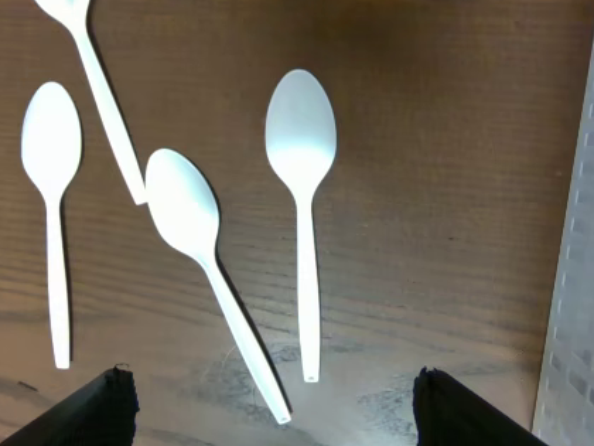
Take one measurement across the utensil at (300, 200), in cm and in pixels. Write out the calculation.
Actual size ≈ 14.8 cm
Edge pixels: (300, 70), (300, 343)
Apparent size = 343 − 70 = 273 px
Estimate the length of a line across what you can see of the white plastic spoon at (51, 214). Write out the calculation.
Actual size ≈ 14.9 cm
Edge pixels: (51, 82), (51, 334)
Apparent size = 334 − 82 = 252 px
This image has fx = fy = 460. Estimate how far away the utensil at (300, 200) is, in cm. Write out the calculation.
Depth = focal length × actual size ÷ apparent size = 460 × 14.8 ÷ 273 = 24.9 cm
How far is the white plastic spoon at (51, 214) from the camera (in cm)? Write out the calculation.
Depth = focal length × actual size ÷ apparent size = 460 × 14.9 ÷ 252 = 27.2 cm
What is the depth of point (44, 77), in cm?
26.2
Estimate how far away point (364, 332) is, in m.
0.252
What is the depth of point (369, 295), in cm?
24.9
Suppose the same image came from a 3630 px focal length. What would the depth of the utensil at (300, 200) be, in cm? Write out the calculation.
Depth = focal length × actual size ÷ apparent size = 3630 × 14.8 ÷ 273 = 196.8 cm
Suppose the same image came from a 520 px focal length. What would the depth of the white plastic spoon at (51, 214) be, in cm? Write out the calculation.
Depth = focal length × actual size ÷ apparent size = 520 × 14.9 ÷ 252 = 30.7 cm
